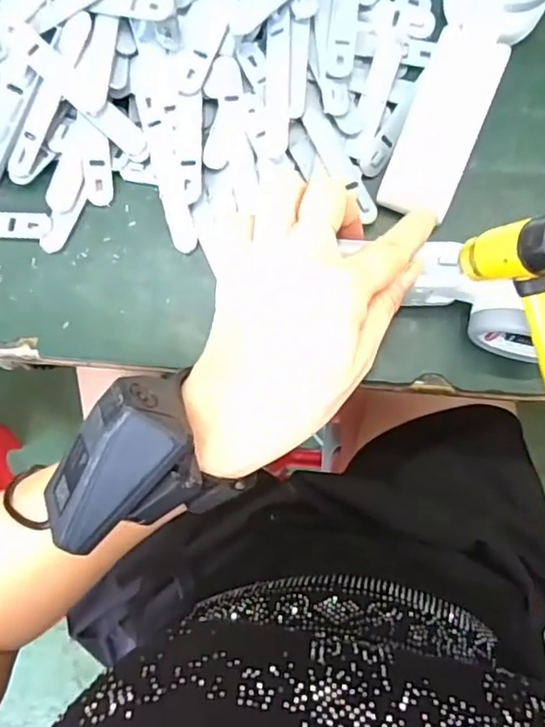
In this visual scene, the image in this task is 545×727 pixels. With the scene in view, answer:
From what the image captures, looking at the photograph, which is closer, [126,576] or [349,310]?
[349,310]

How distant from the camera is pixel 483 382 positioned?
32.5cm

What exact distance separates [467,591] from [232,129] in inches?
13.23

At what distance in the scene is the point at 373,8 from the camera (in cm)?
35.1

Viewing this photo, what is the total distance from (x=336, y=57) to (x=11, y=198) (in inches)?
8.02

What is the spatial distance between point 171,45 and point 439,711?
0.350m

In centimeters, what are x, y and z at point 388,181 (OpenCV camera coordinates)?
(6.5, -10.1, 33.1)

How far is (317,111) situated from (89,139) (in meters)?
0.133

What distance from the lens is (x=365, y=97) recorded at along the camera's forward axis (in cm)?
34.5

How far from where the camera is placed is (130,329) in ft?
1.140

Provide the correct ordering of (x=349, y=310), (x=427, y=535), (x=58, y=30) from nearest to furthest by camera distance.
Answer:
(x=349, y=310) → (x=58, y=30) → (x=427, y=535)

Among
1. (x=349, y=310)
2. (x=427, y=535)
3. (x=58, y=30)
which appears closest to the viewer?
(x=349, y=310)

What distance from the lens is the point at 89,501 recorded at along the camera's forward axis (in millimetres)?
220

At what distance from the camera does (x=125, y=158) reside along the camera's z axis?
0.357m

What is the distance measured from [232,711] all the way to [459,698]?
0.083 m

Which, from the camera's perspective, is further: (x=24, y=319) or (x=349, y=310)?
(x=24, y=319)

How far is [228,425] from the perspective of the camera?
0.252 meters

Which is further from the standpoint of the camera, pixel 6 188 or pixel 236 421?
pixel 6 188

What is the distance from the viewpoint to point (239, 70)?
34.1 cm

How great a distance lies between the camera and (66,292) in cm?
35.3

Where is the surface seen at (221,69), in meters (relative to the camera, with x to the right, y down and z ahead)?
(-0.028, -0.166, 0.341)

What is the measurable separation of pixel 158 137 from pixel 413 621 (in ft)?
0.990

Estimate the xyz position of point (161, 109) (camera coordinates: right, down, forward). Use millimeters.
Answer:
(-62, -144, 345)
